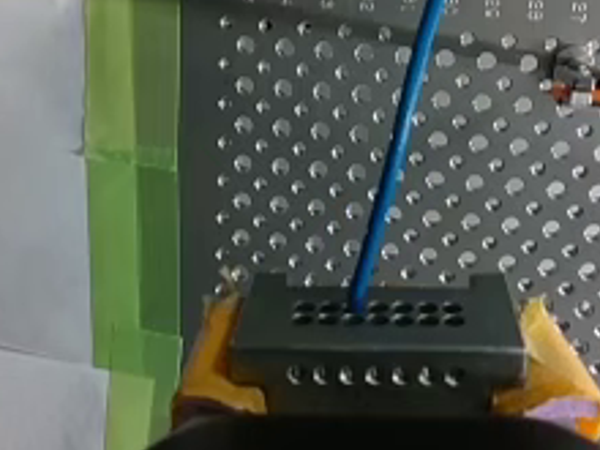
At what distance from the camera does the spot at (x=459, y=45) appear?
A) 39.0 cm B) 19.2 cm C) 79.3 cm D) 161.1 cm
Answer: A) 39.0 cm
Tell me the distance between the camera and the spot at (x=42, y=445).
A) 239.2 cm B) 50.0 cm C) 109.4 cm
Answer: B) 50.0 cm
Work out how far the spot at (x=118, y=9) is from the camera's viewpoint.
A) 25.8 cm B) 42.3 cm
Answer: B) 42.3 cm
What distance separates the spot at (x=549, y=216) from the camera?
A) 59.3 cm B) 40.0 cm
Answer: B) 40.0 cm
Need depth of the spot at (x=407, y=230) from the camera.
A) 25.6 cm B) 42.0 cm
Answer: B) 42.0 cm
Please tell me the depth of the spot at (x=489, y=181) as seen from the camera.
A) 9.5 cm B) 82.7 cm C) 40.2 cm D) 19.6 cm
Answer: C) 40.2 cm
